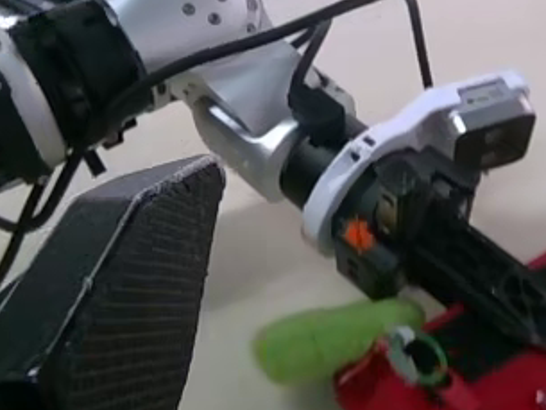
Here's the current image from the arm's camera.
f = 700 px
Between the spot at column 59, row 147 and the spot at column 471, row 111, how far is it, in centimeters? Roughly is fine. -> 17 centimeters or so.
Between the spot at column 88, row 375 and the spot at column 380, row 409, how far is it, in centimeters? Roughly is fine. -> 21 centimeters or so.
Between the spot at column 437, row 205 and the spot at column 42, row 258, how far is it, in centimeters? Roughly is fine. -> 21 centimeters or so.
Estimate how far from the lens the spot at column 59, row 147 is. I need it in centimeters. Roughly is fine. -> Estimated at 30 centimeters.
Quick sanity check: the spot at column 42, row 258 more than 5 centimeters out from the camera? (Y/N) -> Y
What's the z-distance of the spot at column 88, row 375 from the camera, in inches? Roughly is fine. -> 3 inches.
